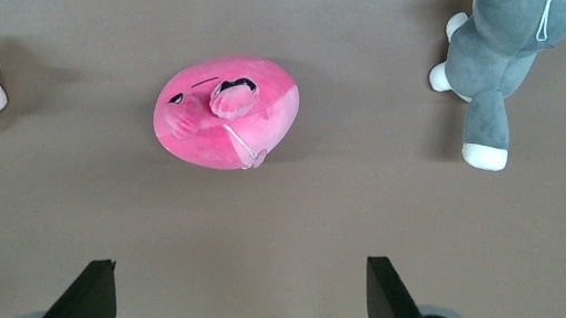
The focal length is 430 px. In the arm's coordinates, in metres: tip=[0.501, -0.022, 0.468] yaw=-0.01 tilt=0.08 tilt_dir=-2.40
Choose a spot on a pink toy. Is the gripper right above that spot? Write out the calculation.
Pink toy: at (226, 108)
Going straight down, the gripper lands at: (274, 109)
Error right in the picture: about -0.047 m
Error up in the picture: about 0.013 m
Picture right, in the arm's axes = (cos(yaw), sin(yaw)) = (cos(-0.01), sin(-0.01)) = (1.000, -0.010)
Picture up, in the arm's axes = (-sin(yaw), cos(yaw)) = (0.010, 1.000)
Move = error right * picture right + error up * picture up = -0.047 * (1.000, -0.010) + 0.013 * (0.010, 1.000) = (-0.047, 0.013) m
Goal = tip + move = (0.501, -0.022) + (-0.047, 0.013) = (0.454, -0.009) m
Length of the move = sqrt((-0.047)^2 + 0.013^2) = 0.049 m
Lined up (within 0.02 m)? 0.049 >= 0.02, so no
